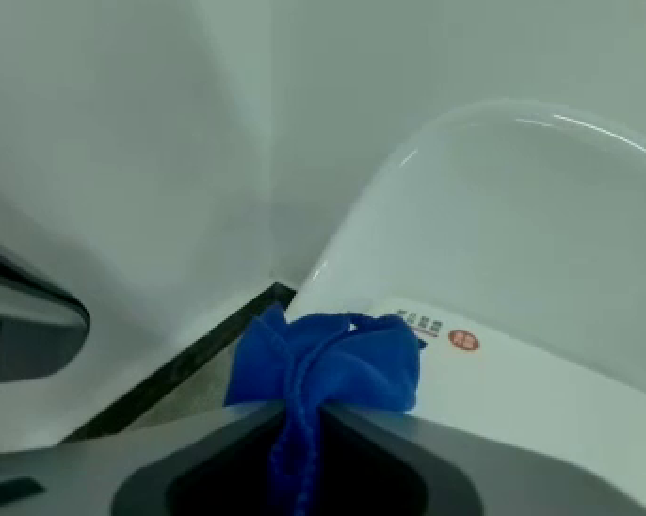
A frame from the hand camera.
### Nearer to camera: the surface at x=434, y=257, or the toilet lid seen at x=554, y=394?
The toilet lid seen at x=554, y=394 is nearer.

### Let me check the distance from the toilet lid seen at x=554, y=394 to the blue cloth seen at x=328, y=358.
approx 16.3 centimeters

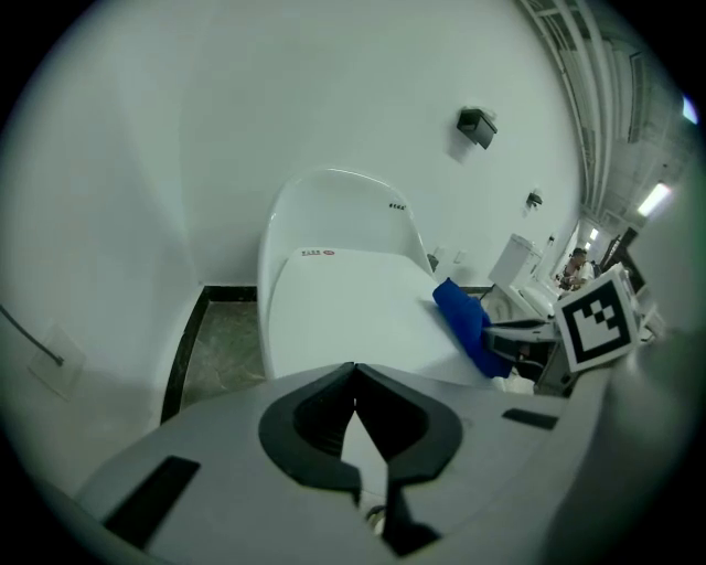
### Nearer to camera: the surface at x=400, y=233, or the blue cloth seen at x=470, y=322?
The blue cloth seen at x=470, y=322 is nearer.

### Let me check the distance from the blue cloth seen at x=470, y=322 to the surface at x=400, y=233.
approx 31.3 centimeters

